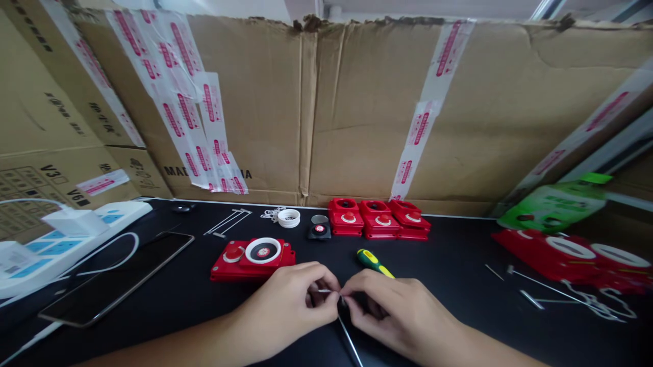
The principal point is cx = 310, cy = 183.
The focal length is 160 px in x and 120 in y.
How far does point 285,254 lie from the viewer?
0.904 feet

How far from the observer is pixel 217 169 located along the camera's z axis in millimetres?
410

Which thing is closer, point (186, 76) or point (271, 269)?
point (271, 269)

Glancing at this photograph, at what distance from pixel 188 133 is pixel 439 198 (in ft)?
2.230

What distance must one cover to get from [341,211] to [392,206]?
0.140 m

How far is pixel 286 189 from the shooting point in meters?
0.446

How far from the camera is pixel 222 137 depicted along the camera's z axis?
1.171 ft

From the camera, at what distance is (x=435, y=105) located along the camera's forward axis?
1.013ft

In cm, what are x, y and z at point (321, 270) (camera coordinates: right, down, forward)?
(1.4, 15.3, 21.0)

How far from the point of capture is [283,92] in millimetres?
302

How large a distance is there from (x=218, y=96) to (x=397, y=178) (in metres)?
0.465

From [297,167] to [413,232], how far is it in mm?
341

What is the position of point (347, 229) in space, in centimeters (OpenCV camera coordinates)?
(8.4, 14.0, 36.4)

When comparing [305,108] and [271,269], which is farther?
[305,108]

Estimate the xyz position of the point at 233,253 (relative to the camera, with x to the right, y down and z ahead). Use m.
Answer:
(-0.125, 0.150, 0.257)

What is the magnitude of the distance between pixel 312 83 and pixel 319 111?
0.199ft

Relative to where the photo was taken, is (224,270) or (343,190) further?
(343,190)

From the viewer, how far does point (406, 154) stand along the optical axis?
0.377 metres

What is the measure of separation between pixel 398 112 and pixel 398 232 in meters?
0.341

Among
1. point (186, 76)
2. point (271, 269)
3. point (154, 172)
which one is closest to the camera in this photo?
point (271, 269)

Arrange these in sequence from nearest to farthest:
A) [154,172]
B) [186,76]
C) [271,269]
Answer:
[271,269], [186,76], [154,172]

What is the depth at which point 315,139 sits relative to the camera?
36.4cm

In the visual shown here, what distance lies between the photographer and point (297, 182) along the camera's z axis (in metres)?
0.432
